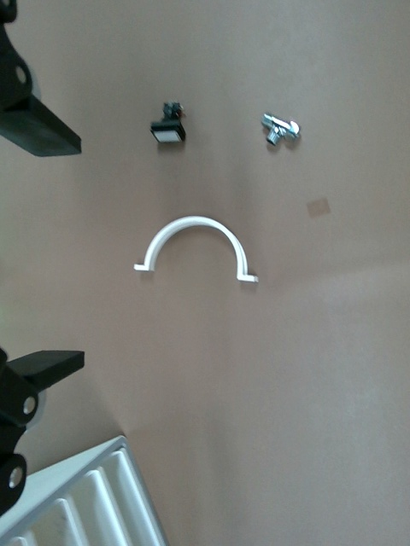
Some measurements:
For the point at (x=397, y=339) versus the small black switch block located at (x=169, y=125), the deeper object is the small black switch block located at (x=169, y=125).
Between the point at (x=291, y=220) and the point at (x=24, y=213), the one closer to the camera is the point at (x=291, y=220).
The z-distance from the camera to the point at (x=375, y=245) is 45 centimetres.
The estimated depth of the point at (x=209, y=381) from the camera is 52 centimetres.
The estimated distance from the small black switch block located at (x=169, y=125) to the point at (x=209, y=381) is 41 centimetres.
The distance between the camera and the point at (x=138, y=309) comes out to 56 centimetres.
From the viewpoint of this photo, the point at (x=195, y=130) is 54 centimetres away.
